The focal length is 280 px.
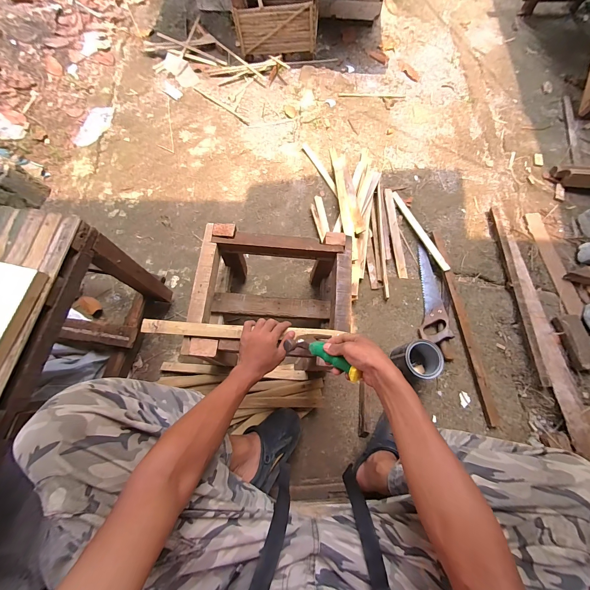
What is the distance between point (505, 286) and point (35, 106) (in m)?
2.13

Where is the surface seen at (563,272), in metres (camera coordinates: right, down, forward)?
(0.979, -0.082, 1.017)

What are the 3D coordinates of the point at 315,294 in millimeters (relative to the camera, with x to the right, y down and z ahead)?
(70, -1, 965)

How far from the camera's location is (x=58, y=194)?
111.8cm

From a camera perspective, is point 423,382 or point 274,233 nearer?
point 423,382

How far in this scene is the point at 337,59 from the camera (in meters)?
1.40

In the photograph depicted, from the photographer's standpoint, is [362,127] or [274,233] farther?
[362,127]

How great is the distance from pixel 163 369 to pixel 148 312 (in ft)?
0.61

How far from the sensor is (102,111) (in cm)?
127.0

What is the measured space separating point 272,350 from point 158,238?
755 mm

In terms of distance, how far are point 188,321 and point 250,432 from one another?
12.64 inches

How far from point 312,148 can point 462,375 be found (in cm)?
104.7

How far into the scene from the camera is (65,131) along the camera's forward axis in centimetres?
122.0

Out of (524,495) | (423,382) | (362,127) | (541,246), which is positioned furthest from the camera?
(362,127)

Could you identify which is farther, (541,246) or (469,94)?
(469,94)

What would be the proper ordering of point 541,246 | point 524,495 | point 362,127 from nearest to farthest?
1. point 524,495
2. point 541,246
3. point 362,127

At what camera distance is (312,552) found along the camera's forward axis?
0.40m

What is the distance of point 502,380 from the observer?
90.6cm

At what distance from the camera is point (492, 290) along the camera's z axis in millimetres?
1014

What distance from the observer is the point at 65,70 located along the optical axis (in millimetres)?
1345

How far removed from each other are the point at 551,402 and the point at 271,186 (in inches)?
48.33

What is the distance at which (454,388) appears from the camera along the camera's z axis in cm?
89.0

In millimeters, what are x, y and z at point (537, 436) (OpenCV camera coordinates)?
(753, 439, 865)
